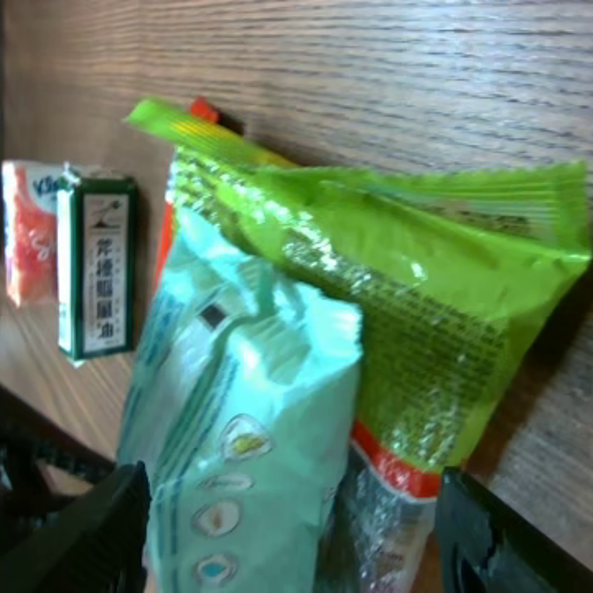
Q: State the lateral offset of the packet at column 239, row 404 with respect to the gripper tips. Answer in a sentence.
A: With respect to the gripper tips, the lateral displacement of the packet at column 239, row 404 is 1.1 cm to the left.
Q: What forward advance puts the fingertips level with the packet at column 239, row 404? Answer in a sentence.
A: Moving straight along its axis, the tool tip reaches the level of the packet at column 239, row 404 after 2.0 cm.
